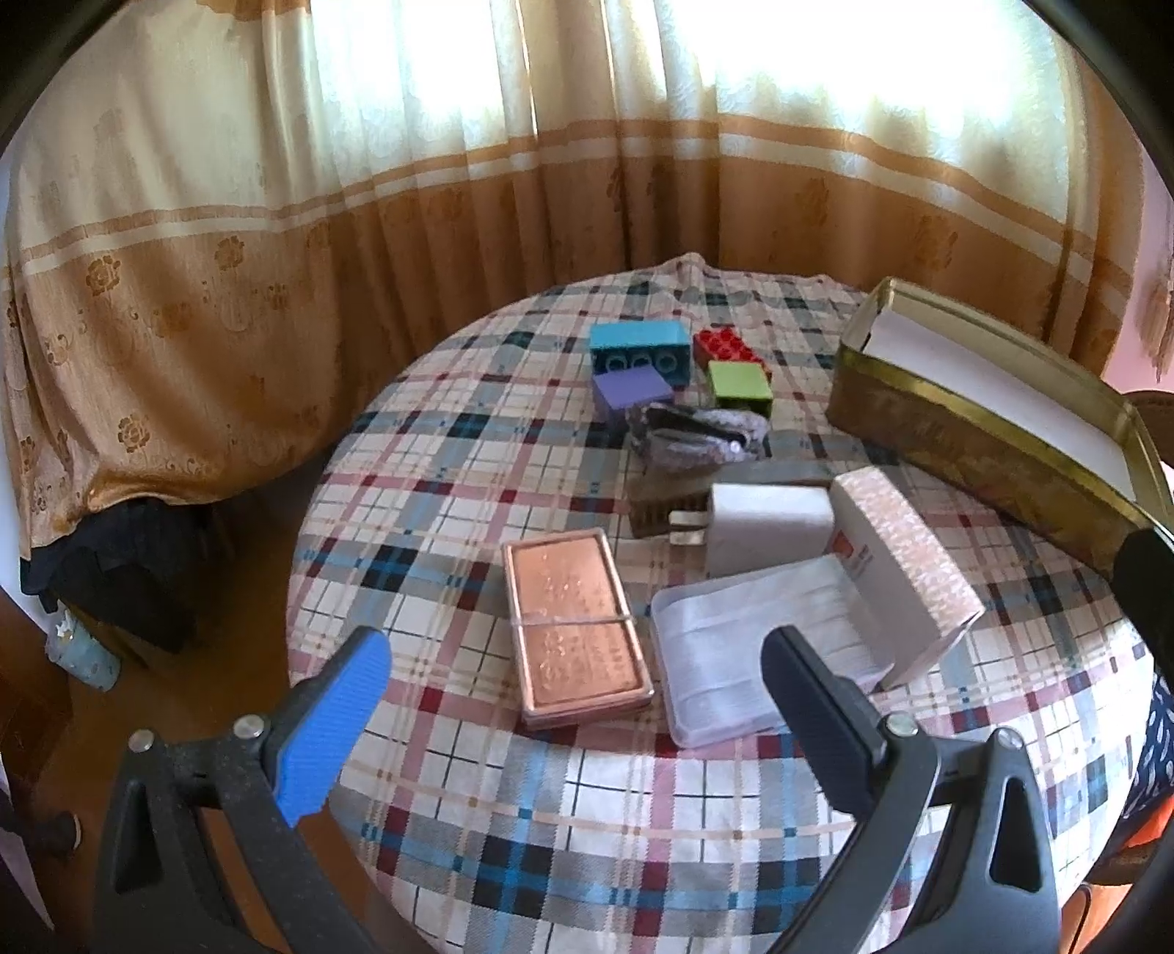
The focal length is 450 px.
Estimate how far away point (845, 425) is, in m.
0.230
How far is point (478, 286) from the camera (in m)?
0.892
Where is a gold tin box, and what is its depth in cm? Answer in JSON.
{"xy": [952, 435], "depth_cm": 17.6}
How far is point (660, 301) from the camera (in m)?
0.360
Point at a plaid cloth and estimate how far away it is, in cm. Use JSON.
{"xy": [503, 836], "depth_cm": 10.7}
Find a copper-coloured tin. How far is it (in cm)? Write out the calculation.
Location: (577, 647)
Edges: (514, 638), (630, 615)
Apparent size = √((630 − 514)² + (638 − 615)²) = 118 px
Actual size ≈ 4.1 cm
Distance = focal length × actual size ÷ apparent size = 450 × 4.1 ÷ 118 = 15.6 cm
